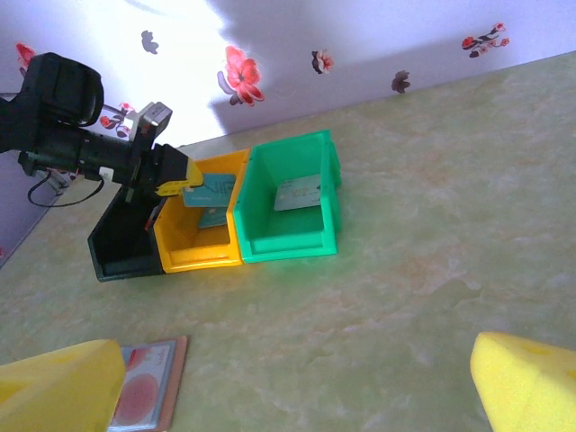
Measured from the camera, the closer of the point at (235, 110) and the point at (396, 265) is the point at (396, 265).
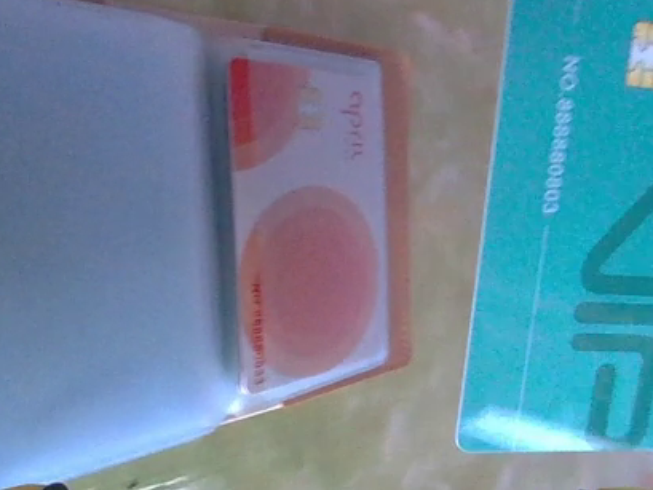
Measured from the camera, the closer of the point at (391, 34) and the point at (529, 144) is the point at (529, 144).
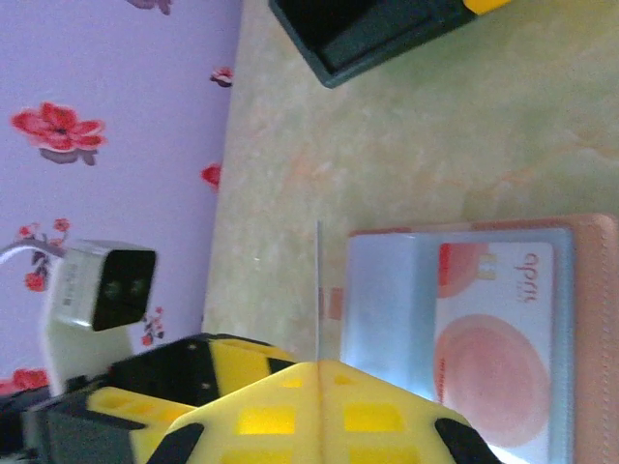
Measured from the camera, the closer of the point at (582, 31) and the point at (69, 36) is the point at (582, 31).
